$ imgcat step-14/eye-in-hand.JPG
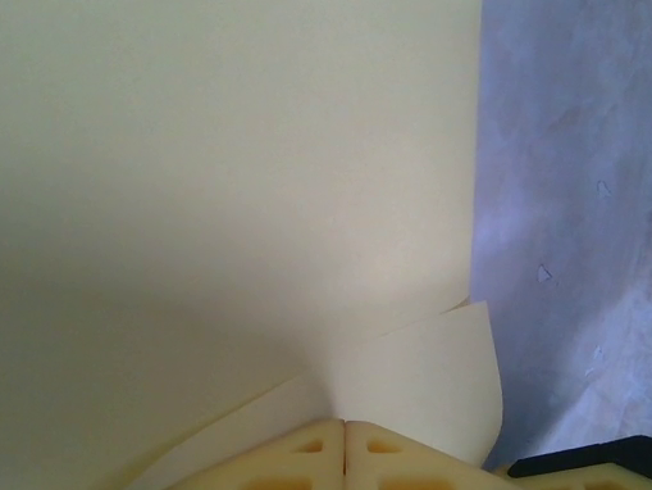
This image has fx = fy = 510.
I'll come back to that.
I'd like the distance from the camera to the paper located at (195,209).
about 6.7 centimeters

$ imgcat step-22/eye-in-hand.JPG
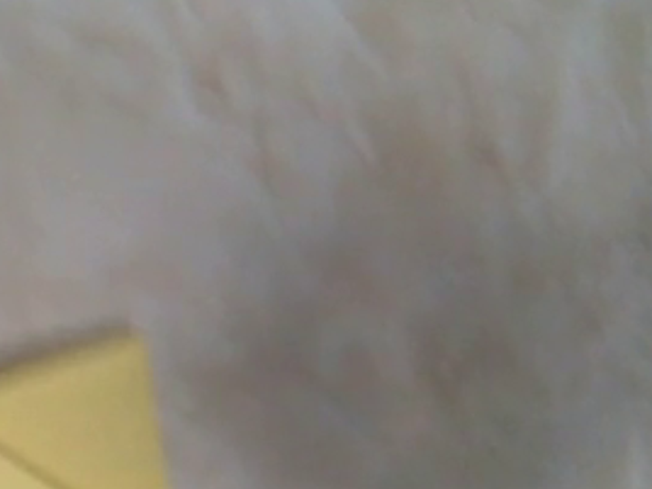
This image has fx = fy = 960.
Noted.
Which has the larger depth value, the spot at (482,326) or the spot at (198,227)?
the spot at (482,326)

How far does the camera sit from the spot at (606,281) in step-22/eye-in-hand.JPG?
about 45.4 centimeters

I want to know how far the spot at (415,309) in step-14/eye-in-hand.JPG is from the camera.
about 10.8 centimeters

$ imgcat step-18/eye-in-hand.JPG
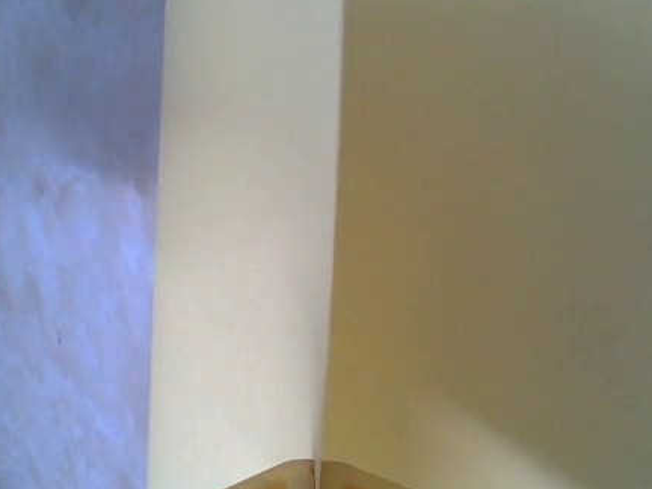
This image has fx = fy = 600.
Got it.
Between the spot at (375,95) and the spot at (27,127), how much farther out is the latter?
about 14.3 centimeters

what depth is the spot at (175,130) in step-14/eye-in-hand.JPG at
about 6.4 centimeters

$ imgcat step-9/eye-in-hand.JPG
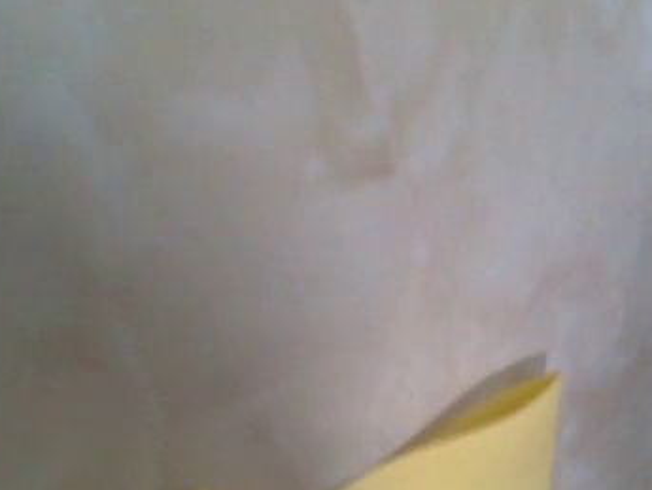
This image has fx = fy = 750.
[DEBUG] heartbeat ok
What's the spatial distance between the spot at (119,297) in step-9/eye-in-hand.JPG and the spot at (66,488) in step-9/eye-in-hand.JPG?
about 1.7 centimeters

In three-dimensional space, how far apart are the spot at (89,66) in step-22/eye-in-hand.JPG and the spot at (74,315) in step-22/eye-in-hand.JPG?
about 5.4 centimeters

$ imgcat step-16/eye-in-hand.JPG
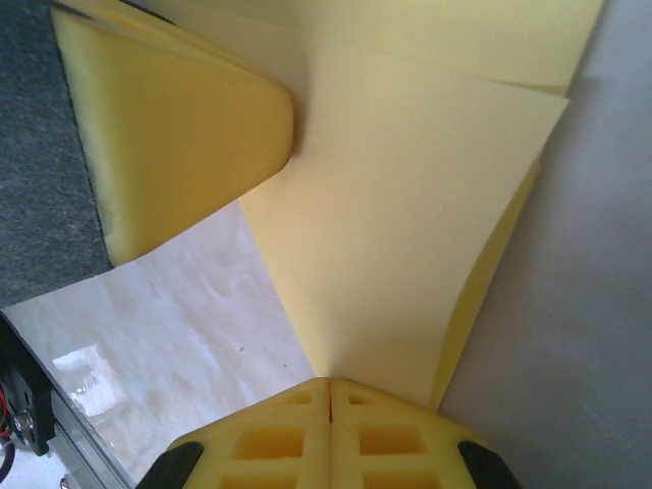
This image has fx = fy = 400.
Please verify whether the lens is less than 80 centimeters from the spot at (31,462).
yep

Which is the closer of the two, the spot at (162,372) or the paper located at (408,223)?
the paper located at (408,223)

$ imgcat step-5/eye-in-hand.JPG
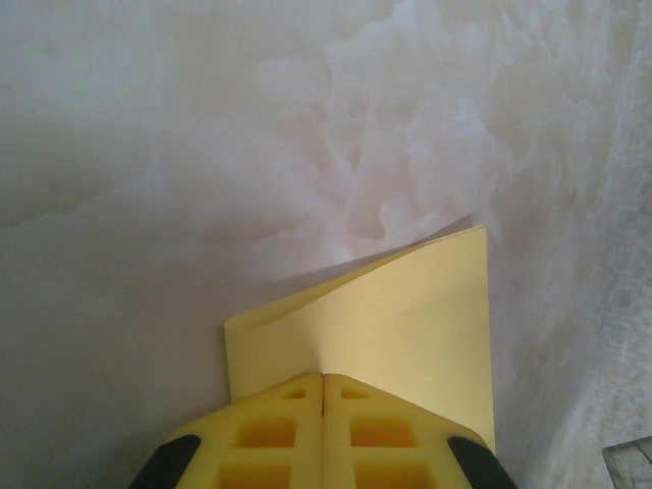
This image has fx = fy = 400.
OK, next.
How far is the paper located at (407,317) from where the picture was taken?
about 11.5 centimeters

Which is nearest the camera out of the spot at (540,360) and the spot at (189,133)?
the spot at (189,133)

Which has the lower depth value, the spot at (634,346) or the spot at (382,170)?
the spot at (382,170)

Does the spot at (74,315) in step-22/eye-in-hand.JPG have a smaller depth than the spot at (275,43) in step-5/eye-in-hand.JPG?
nope

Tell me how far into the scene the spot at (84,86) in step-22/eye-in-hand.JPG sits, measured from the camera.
about 20.2 centimeters

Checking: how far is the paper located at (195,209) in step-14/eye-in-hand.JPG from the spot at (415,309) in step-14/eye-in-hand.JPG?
about 5.7 centimeters

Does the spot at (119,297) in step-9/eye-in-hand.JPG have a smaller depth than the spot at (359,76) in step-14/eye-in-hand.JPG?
yep

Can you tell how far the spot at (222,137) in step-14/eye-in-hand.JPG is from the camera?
about 6.8 centimeters

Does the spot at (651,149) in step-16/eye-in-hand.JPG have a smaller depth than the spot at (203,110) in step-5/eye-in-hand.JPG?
yep

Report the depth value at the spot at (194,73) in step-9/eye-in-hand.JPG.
about 6.5 centimeters

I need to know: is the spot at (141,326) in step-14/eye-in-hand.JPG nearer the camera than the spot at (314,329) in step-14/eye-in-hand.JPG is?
yep

